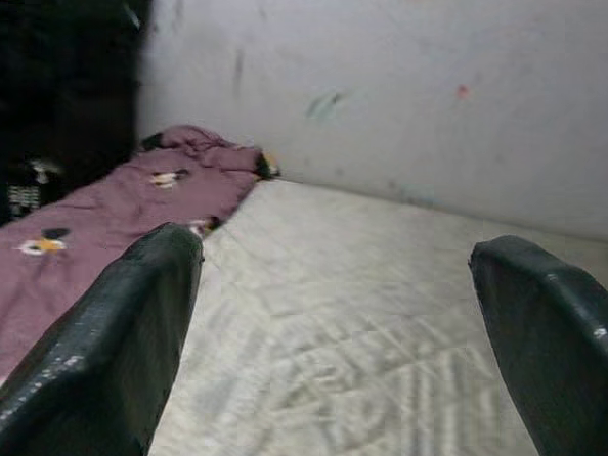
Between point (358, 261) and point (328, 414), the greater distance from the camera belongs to point (358, 261).
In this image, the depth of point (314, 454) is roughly 0.540 m.
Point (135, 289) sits 0.068 m from the camera.
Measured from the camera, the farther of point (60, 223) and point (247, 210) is point (247, 210).
